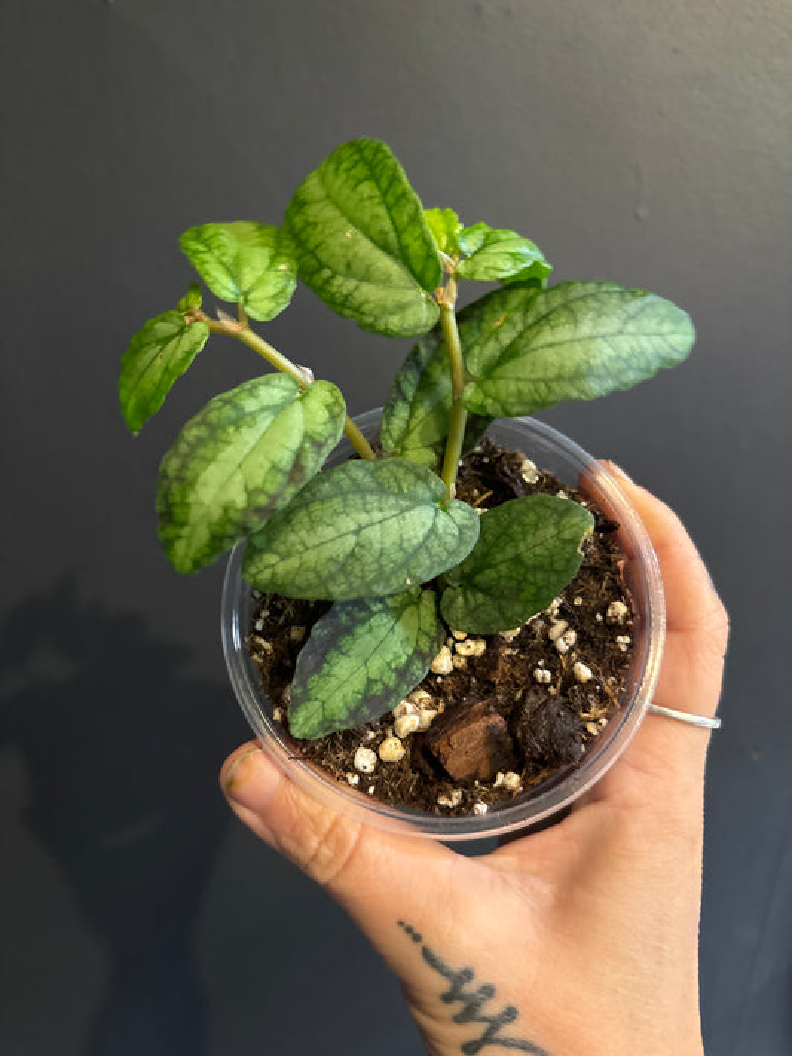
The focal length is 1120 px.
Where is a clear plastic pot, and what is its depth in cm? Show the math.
Pixel: (565, 779)
Edges: (291, 776), (651, 550)
Span in the image = √((651 - 291)² + (776 - 550)²) = 425 px
Real span ≈ 10.6 cm
Depth = focal length × real span / span in the image = 1120 × 10.6 / 425 = 27.9 cm
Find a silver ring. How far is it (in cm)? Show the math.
Pixel: (687, 718)
Edges: (650, 707), (719, 725)
Span in the image = √((719 - 650)² + (725 - 707)²) = 71 px
Real span ≈ 1.9 cm
Depth = focal length × real span / span in the image = 1120 × 1.9 / 71 = 30.0 cm
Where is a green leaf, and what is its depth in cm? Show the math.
Pixel: (361, 533)
Edges: (245, 560), (471, 510)
Span in the image = √((471 - 245)² + (560 - 510)²) = 231 px
Real span ≈ 4.7 cm
Depth = focal length × real span / span in the image = 1120 × 4.7 / 231 = 22.8 cm
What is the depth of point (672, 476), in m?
0.399
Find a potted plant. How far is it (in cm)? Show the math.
Pixel: (418, 507)
Edges: (323, 162), (501, 828)
Span in the image = √((501 - 323)² + (828 - 162)²) = 689 px
Real span ≈ 15.0 cm
Depth = focal length × real span / span in the image = 1120 × 15.0 / 689 = 24.4 cm
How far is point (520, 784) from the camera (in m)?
0.269
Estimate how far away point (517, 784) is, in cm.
26.9
